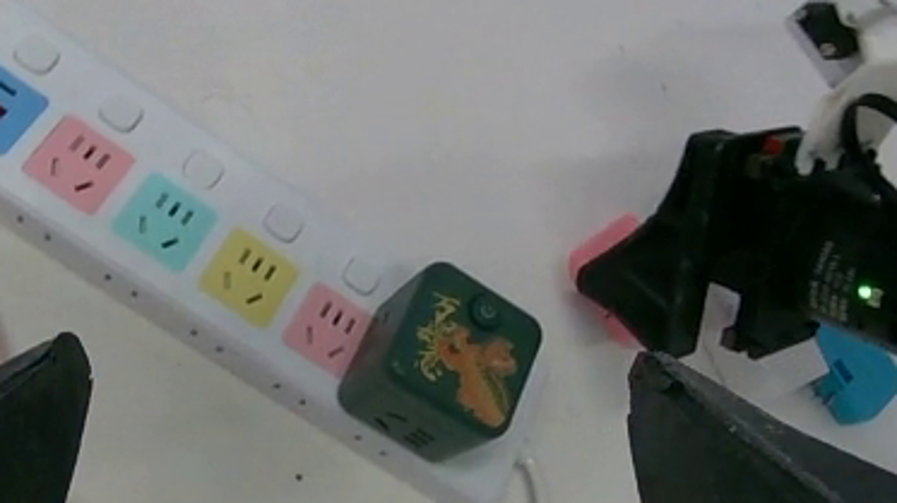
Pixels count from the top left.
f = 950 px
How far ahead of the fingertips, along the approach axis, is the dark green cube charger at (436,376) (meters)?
0.108 meters

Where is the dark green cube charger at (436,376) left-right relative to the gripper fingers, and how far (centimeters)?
2.1 centimeters to the right

